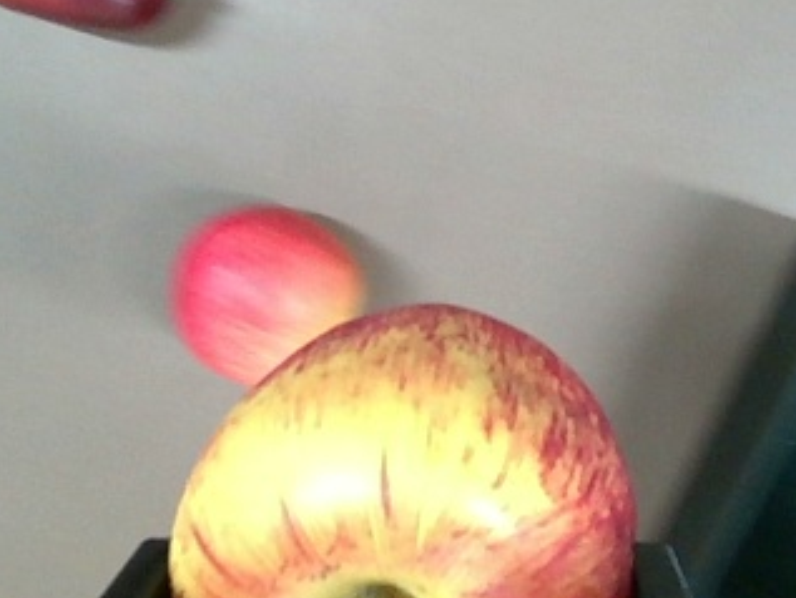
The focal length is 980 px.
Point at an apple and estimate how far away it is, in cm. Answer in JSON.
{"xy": [403, 528], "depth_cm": 12.7}
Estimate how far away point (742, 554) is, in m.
0.459
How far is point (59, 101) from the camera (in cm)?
45.7
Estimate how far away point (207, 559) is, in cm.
13.4
